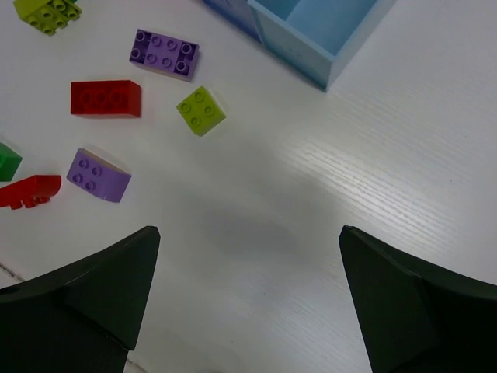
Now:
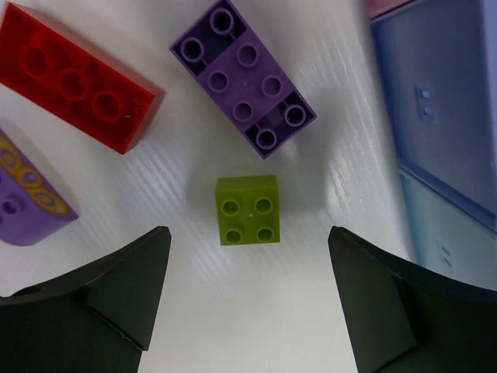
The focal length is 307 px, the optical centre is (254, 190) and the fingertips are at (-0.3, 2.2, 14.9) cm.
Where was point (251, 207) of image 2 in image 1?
[194, 101]
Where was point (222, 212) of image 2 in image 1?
[182, 111]
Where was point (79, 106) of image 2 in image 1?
[106, 105]
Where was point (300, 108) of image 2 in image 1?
[187, 44]
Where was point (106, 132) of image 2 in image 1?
[119, 108]
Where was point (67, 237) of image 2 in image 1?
[132, 191]
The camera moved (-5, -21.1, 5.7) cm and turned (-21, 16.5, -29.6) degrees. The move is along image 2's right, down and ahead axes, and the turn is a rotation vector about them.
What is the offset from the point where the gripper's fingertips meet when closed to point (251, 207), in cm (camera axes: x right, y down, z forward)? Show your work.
Same point in image 1: (194, 101)
Lens distortion: small
Without the rotation = (194, 101) rotated by (21, -16.5, 29.6) degrees = (178, -108)
Disparity in y = -108 - 207 = -315 px
Pixels from centre = -108 - 190 = -298 px
Depth = (focal length × move down - pixels from centre × move ahead) / disparity = (307 × (-21.1) - (-298) × 5.7) / (-315) = (-6477.7 - (-1698.6)) / (-315) = -4779.1 / (-315) = 15.2 cm
Right of the camera = (x - centre x) × depth / focal length = (251 - 254) × 15.2 / 307 = -0.1 cm
Down from the camera = (y - centre y) × depth / focal length = (207 - 190) × 15.2 / 307 = 0.8 cm
From the fingertips = (right, down, depth) - fingertips = (-0.1, 0.8, 15.2) - (-0.3, 2.2, 14.9) = (0.2, -1.4, 0.3) cm
Between the fingers? maybe
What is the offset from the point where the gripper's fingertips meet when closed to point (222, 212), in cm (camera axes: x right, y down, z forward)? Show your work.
Same point in image 1: (182, 111)
Lens distortion: small
Without the rotation = (182, 111) rotated by (21, -16.5, 29.6) degrees = (157, -106)
Disparity in y = -106 - 212 = -318 px
Pixels from centre = -106 - 190 = -296 px
Depth = (focal length × move down - pixels from centre × move ahead) / disparity = (307 × (-21.1) - (-296) × 5.7) / (-318) = (-6477.7 - (-1687.2)) / (-318) = -4790.5 / (-318) = 15.1 cm
Right of the camera = (x - centre x) × depth / focal length = (222 - 254) × 15.1 / 307 = -1.6 cm
Down from the camera = (y - centre y) × depth / focal length = (212 - 190) × 15.1 / 307 = 1.1 cm
From the fingertips = (right, down, depth) - fingertips = (-1.6, 1.1, 15.1) - (-0.3, 2.2, 14.9) = (-1.3, -1.1, 0.2) cm
Between the fingers? maybe
